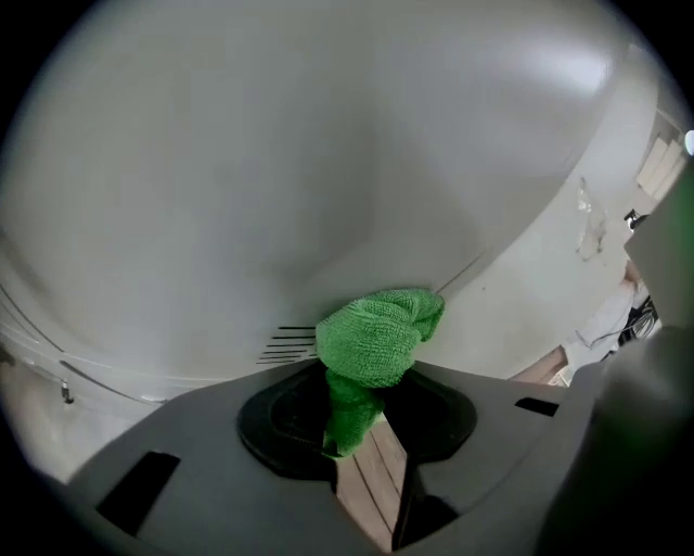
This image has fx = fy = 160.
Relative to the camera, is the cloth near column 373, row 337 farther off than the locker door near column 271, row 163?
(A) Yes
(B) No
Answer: (A) Yes
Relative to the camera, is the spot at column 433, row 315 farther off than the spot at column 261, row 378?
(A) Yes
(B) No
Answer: (A) Yes
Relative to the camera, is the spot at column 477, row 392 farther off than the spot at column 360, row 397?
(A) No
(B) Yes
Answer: (A) No
